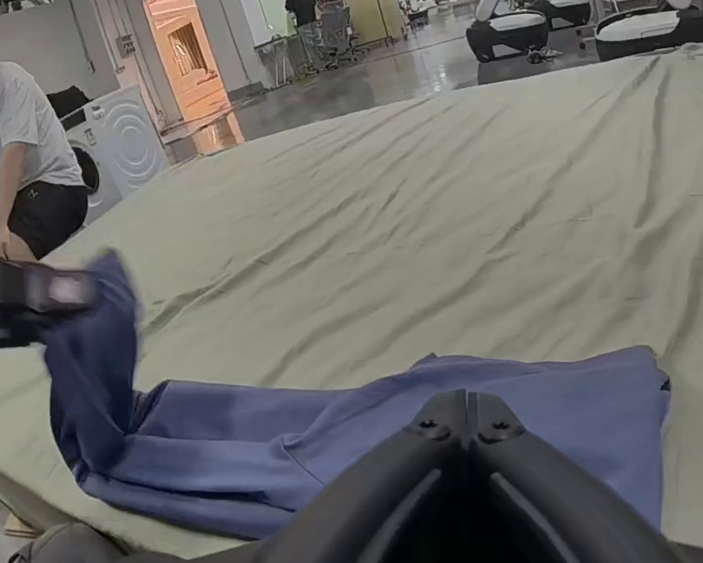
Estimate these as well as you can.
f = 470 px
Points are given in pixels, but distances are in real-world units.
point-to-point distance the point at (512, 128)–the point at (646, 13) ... 7.4 ft
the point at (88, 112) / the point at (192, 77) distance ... 17.6 ft
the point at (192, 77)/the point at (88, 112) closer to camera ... the point at (88, 112)
